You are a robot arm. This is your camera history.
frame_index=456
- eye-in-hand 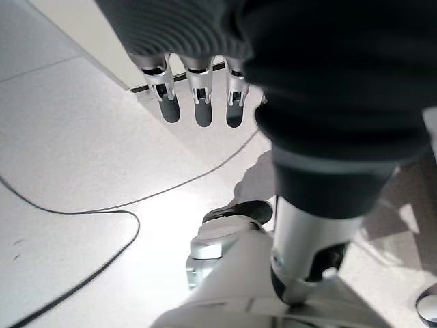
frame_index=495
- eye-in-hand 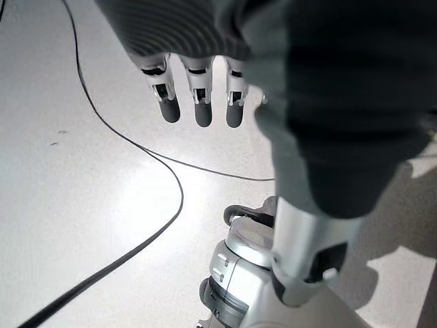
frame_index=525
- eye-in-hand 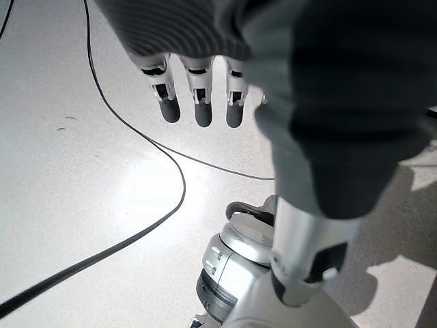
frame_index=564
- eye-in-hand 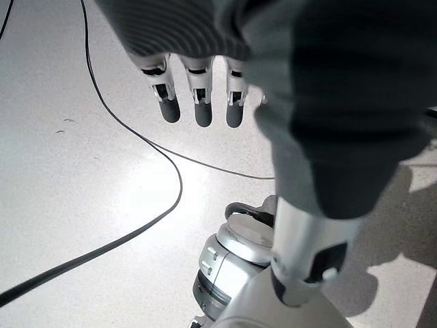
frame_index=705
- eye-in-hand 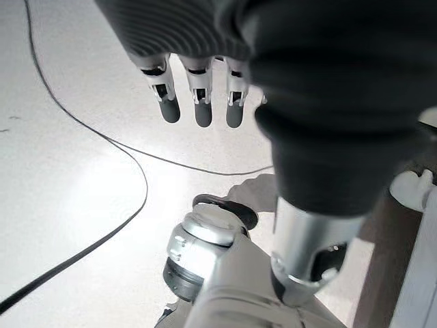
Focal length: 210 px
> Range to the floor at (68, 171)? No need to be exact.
0.61 metres
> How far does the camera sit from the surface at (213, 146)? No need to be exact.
0.60 metres
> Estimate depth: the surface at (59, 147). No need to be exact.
0.60 metres
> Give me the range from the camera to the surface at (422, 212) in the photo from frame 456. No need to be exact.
0.52 metres
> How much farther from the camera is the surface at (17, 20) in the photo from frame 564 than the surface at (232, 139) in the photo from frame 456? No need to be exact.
0.12 metres
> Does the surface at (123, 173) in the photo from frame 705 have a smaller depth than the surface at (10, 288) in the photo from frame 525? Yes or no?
yes
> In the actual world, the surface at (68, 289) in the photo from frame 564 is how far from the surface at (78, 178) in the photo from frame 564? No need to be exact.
0.35 metres
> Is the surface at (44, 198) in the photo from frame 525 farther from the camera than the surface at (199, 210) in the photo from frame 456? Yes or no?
yes
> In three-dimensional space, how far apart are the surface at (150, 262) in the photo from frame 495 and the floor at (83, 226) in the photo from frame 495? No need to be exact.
0.24 metres
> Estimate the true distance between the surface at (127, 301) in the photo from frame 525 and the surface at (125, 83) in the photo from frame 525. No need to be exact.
0.64 metres
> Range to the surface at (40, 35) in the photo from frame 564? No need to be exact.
0.69 metres
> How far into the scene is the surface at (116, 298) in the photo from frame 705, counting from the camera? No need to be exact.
0.61 metres
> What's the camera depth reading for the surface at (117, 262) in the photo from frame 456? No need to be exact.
0.60 metres
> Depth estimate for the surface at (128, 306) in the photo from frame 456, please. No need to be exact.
0.60 metres
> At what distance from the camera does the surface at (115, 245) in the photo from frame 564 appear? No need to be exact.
0.64 metres
